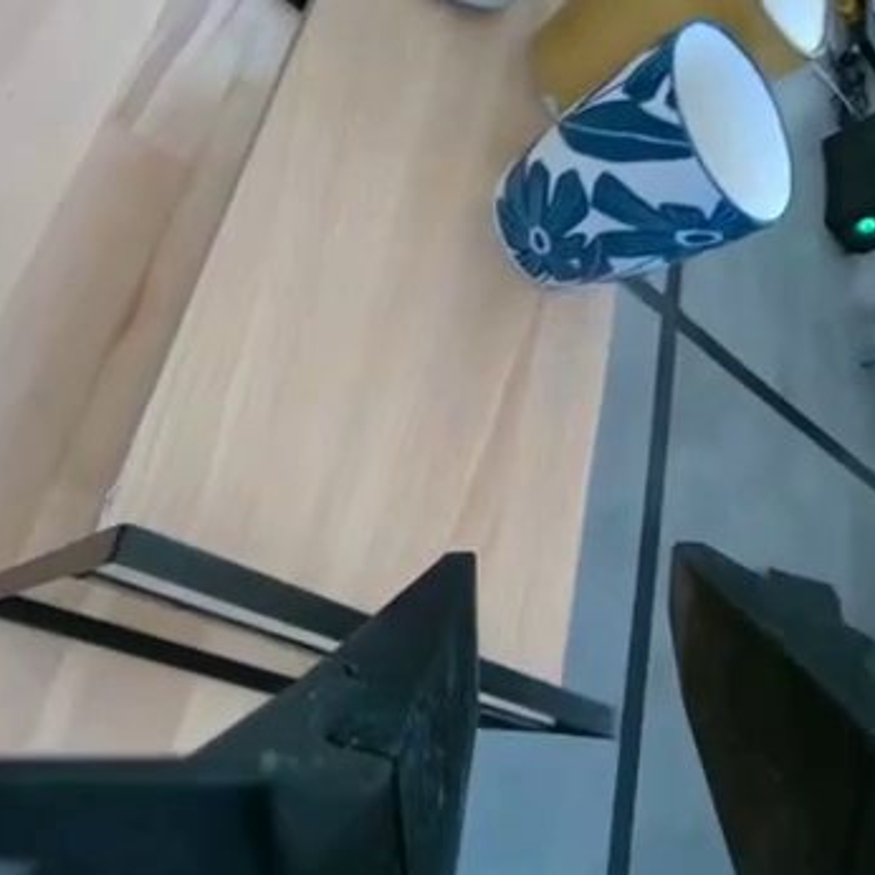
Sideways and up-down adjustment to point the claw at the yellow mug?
right 11.6 cm, then up 9.8 cm
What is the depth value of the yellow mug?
35.3 cm
